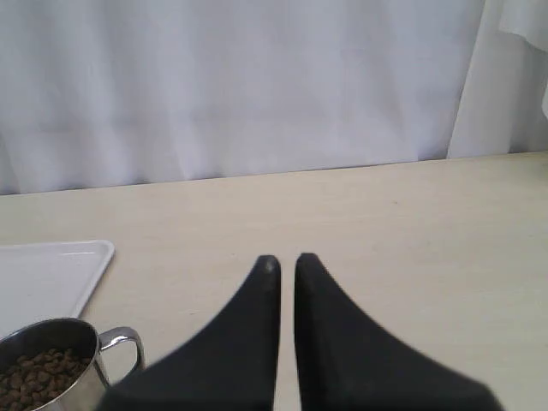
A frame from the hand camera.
| range to the mug located at (50, 367) (inches) | 11.9 |
| the surface at (155, 161) camera depth (inches) | 28.2 |
| range offset the surface at (228, 125) behind the surface at (26, 391) (inches) | 16.0 |
| estimated depth of the surface at (425, 240) (inches) | 20.8 |
| the mug located at (50, 367) / the surface at (425, 240) distance (inches) | 16.5 |
